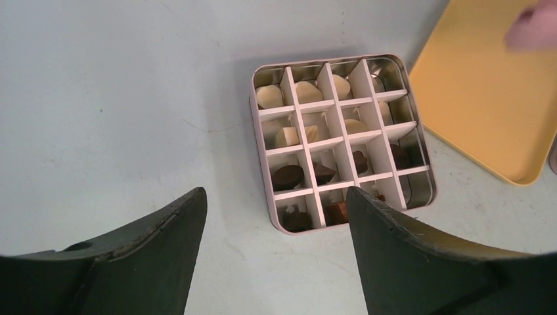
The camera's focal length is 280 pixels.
Could the gripper sweep through the whole left half of the photo and hit the part of the yellow tray at (484,86)?
No
Which side of the gripper, right or left, faces away from the chocolate at (326,173) in the camera image?
Left
